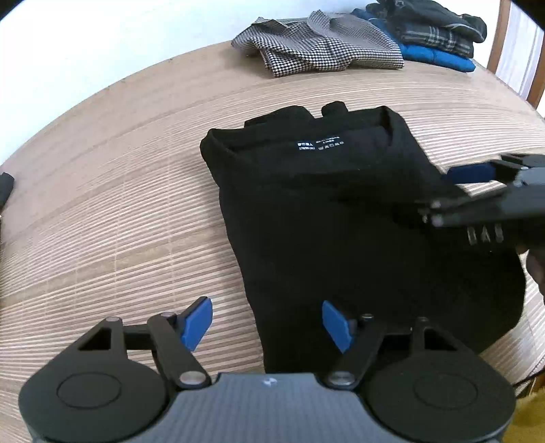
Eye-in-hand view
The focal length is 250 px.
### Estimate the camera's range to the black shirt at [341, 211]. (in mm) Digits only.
181

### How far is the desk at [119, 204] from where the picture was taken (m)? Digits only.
0.258

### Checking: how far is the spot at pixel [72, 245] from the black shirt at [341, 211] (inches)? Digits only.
11.9

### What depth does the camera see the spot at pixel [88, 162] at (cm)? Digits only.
31.6

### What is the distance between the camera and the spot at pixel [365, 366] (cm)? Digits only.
6.1

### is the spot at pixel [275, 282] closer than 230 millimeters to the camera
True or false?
true

